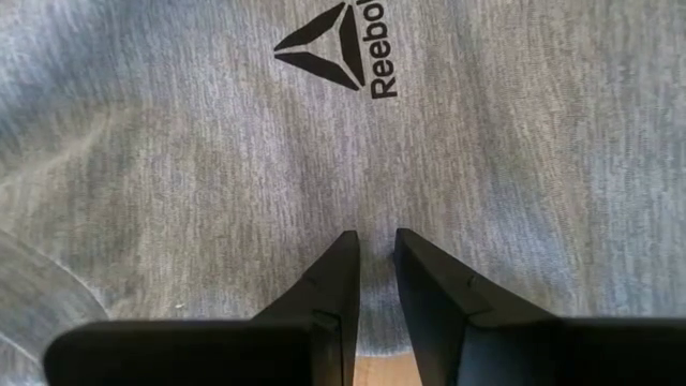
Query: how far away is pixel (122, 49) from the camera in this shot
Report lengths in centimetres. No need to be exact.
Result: 11 centimetres
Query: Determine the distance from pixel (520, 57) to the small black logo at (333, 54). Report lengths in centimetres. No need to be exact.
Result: 5 centimetres
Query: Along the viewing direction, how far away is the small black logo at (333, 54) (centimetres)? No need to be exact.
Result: 11 centimetres
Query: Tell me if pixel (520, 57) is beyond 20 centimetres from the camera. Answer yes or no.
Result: no
